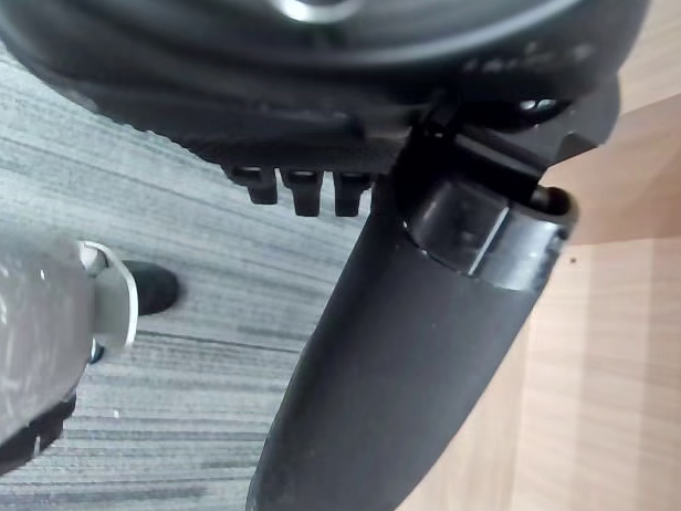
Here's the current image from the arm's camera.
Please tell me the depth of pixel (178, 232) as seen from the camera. around 460 millimeters
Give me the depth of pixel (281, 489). around 64 millimeters
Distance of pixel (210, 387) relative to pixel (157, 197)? around 266 millimeters
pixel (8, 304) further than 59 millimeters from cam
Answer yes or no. yes
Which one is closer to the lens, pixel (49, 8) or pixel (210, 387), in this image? pixel (49, 8)
